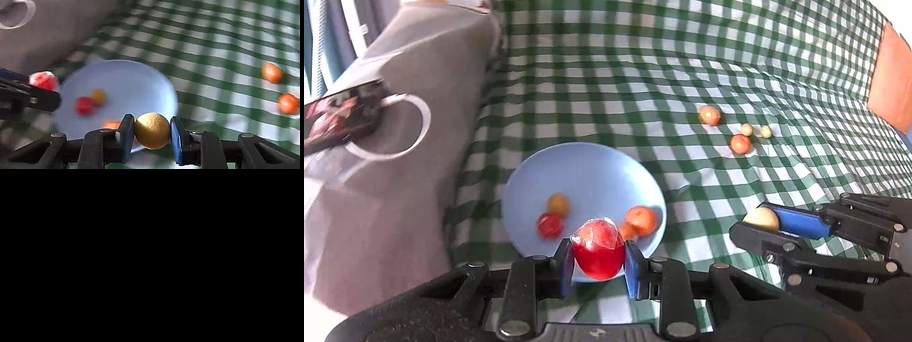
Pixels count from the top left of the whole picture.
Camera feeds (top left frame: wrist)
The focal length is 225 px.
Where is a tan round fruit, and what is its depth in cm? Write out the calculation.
Pixel: (152, 131)
Edge pixels: (152, 112), (152, 149)
Apparent size = 149 - 112 = 37 px
Physical size ≈ 2.2 cm
Distance = focal length * physical size / apparent size = 225 * 2.2 / 37 = 13.4 cm
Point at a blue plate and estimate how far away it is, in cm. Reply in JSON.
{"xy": [125, 77], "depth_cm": 41.1}
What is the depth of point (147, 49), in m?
0.49
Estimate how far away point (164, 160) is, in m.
0.30
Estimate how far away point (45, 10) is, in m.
0.38
